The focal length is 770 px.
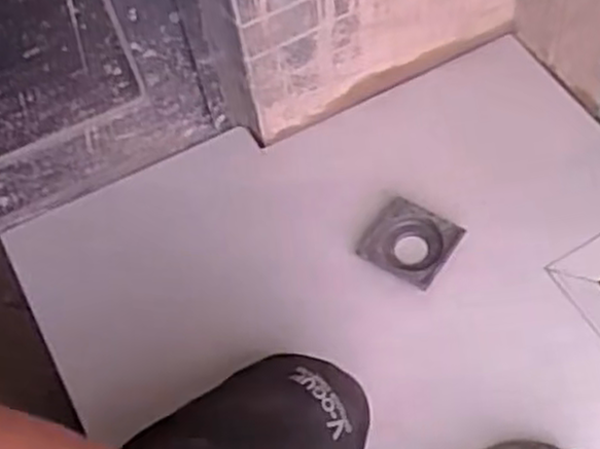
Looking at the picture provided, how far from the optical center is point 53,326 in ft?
3.155

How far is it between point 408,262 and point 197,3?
375 millimetres

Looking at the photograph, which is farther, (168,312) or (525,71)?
(525,71)

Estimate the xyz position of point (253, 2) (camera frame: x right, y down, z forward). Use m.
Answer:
(-0.046, -0.232, 0.828)

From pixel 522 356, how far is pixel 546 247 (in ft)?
0.476

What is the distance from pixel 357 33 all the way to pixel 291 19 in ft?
0.357

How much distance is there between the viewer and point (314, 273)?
0.899 metres

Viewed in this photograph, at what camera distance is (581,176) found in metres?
0.944

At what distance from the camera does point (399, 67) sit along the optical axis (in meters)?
1.028

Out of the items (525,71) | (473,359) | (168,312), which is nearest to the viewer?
(473,359)

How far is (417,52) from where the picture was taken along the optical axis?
1017mm

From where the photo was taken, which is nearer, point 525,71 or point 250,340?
point 250,340

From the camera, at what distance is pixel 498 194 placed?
92.8cm

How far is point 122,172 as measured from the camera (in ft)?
3.365

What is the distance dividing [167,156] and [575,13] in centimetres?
55.7

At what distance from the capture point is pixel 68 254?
970 mm

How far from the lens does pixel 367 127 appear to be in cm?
102.7

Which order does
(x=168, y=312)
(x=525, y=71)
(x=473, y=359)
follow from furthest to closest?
(x=525, y=71)
(x=168, y=312)
(x=473, y=359)

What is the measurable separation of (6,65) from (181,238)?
0.255 metres

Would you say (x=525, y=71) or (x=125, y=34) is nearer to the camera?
(x=125, y=34)

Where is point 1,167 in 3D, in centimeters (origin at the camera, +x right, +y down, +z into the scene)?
(-33.2, -6.3, 93.3)

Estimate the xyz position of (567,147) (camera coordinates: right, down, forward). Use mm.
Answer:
(347, -101, 967)

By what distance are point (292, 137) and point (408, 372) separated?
1.152 ft
